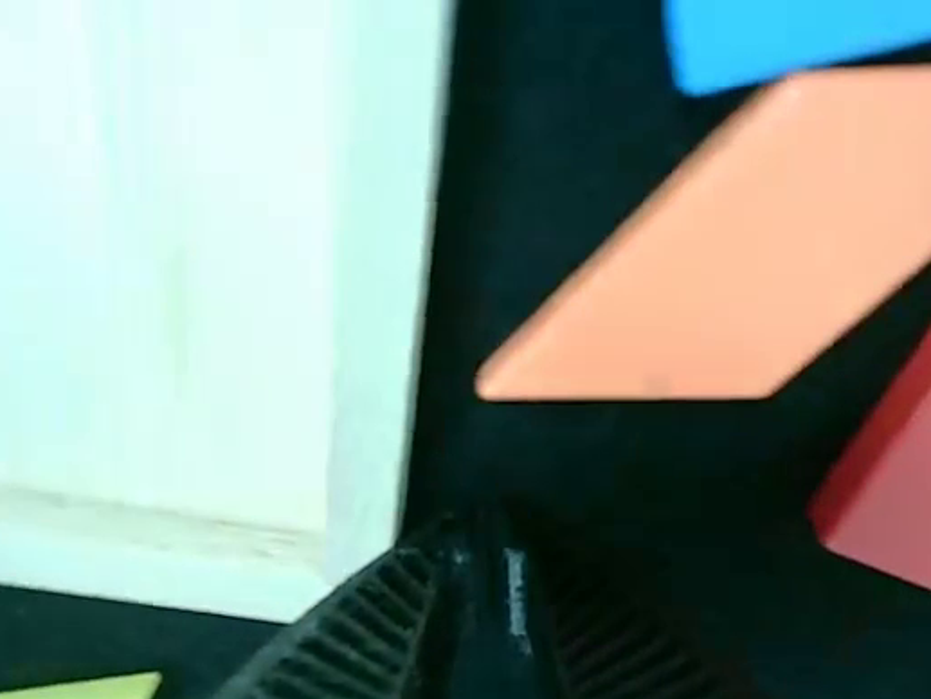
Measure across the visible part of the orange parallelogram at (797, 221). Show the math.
True span ~ 2.8 cm
Edges: (720, 127), (870, 310)
Span in the image = sqrt((870 - 720)**2 + (310 - 127)**2) = 237 px
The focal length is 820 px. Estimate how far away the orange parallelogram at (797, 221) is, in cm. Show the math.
Depth = focal length * true span / span in the image = 820 * 2.8 / 237 = 9.7 cm
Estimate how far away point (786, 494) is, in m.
0.120
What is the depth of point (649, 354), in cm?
10.2
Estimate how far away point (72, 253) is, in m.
0.099
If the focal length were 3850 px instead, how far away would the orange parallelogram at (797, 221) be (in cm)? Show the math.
Depth = focal length * true span / span in the image = 3850 * 2.8 / 237 = 45.5 cm
